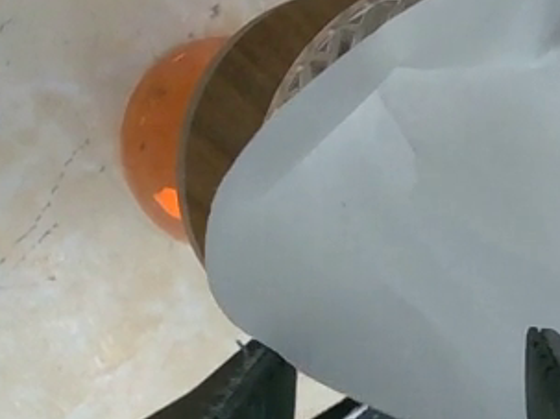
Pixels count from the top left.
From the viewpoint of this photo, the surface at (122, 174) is 341 mm away.
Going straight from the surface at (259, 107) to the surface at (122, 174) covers 152 mm.
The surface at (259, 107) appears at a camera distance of 201 mm.
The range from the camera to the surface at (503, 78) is 147 mm.
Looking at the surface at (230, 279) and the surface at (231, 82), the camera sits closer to the surface at (230, 279).
